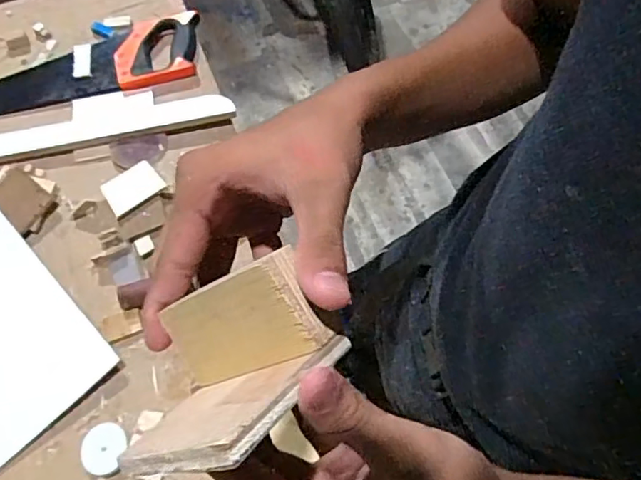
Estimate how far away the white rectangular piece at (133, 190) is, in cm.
80.3
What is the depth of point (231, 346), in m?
0.21
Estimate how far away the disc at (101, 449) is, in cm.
66.2
